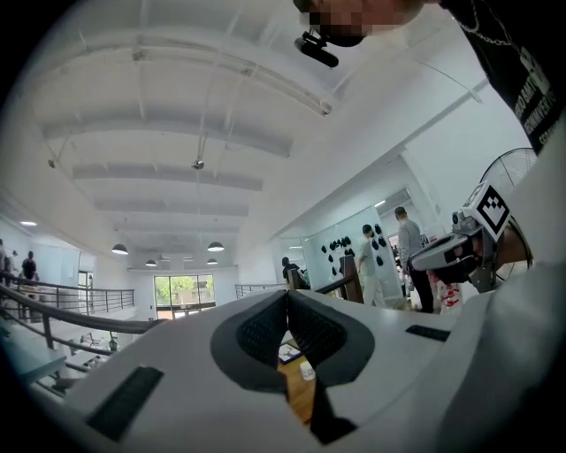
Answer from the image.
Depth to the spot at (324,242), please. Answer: 4.41 m
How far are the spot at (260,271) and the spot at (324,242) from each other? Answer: 2.37 m
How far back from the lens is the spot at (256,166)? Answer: 3.11 m
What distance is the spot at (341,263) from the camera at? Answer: 1.70 m
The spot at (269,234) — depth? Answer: 3.41 m
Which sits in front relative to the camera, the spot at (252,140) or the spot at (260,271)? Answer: the spot at (252,140)
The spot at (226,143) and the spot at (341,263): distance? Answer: 2.66 m
